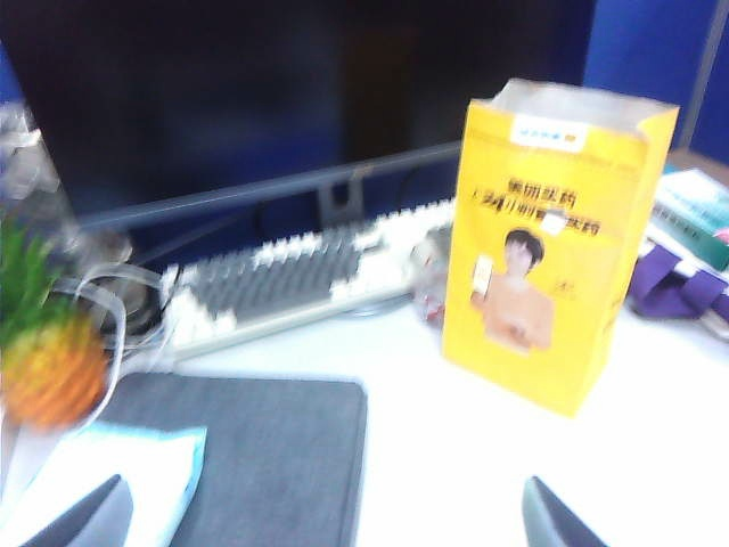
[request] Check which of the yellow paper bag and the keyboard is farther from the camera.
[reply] The keyboard is the farther one.
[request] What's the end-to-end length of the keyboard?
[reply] It's about 0.318 meters long.
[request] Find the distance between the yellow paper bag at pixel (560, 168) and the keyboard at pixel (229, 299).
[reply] Straight line: 0.417 meters.
